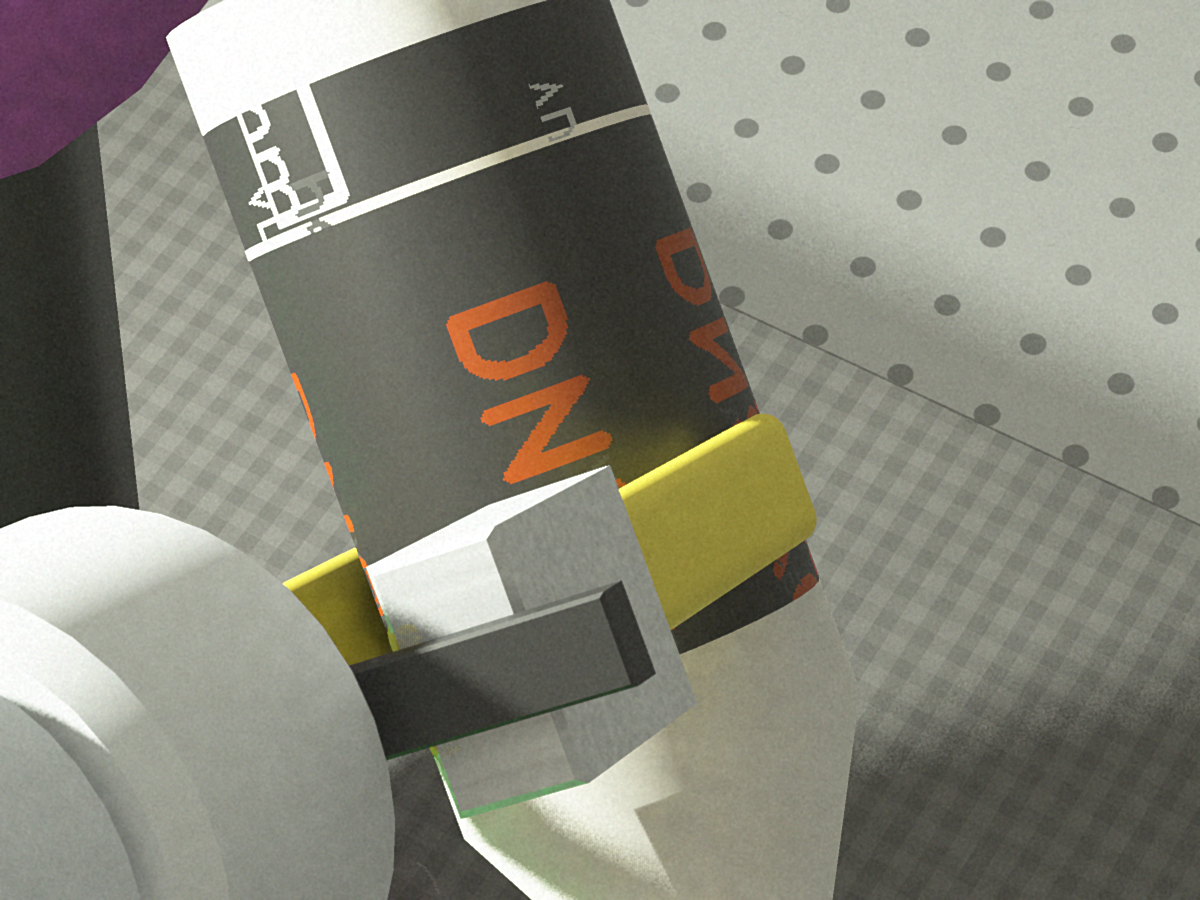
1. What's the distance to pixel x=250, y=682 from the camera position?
Approx. 33.4 cm.
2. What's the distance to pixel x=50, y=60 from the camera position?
Approx. 51.1 cm.
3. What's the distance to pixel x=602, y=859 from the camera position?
Approx. 45.5 cm.
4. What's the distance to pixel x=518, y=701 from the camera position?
Approx. 34.7 cm.
